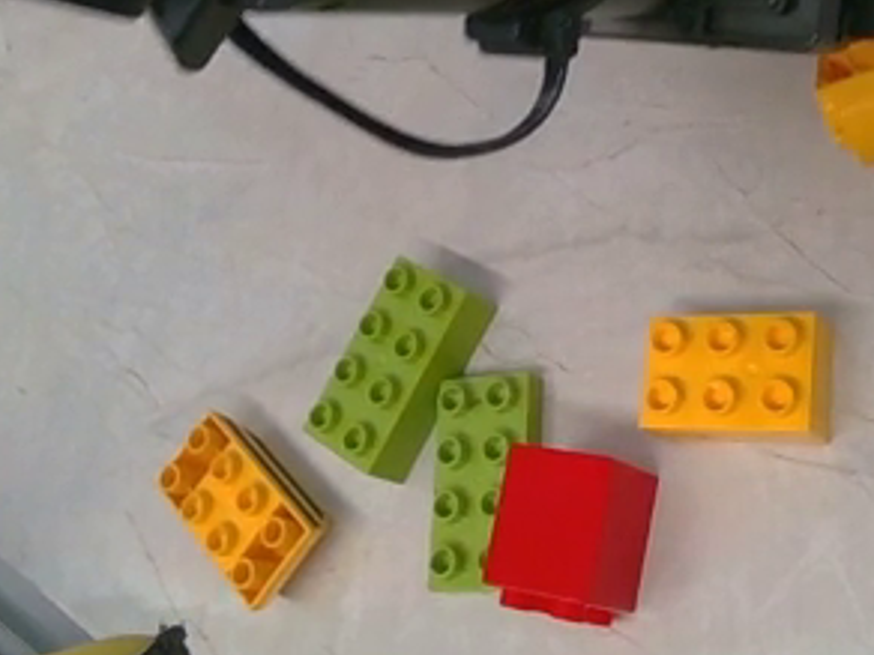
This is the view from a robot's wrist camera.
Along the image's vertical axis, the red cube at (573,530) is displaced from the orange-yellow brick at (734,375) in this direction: down.
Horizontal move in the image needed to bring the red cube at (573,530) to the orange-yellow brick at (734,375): right.
